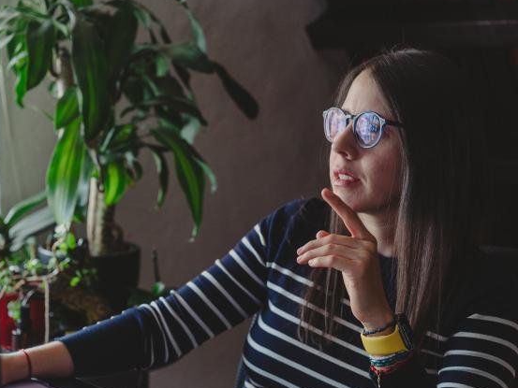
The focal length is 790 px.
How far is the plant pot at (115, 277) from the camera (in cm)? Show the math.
Opposite edges: (121, 242), (120, 311)
Real span ≈ 18.6 cm
Apparent span = sqrt((121 - 120)^2 + (311 - 242)^2) = 69 px
Depth = focal length * real span / apparent span = 790 * 18.6 / 69 = 213.0 cm
